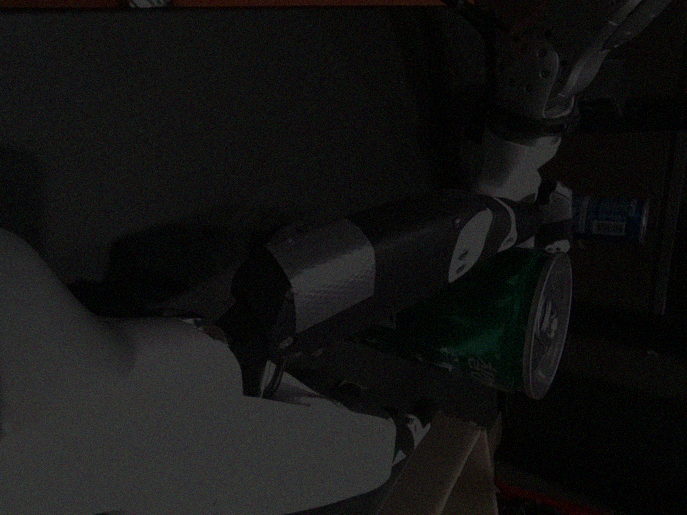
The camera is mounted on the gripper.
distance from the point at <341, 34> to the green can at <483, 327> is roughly 18.3 centimetres
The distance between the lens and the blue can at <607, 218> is 46.5 centimetres.
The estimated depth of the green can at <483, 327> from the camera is 15.0 centimetres.
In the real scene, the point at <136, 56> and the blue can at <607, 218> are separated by 48.1 centimetres, point to point.
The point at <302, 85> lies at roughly 21.9 centimetres from the camera.
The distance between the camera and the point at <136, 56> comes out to 15.3 centimetres.
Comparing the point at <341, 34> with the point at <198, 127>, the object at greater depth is the point at <341, 34>.
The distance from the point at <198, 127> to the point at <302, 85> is 6.8 centimetres.
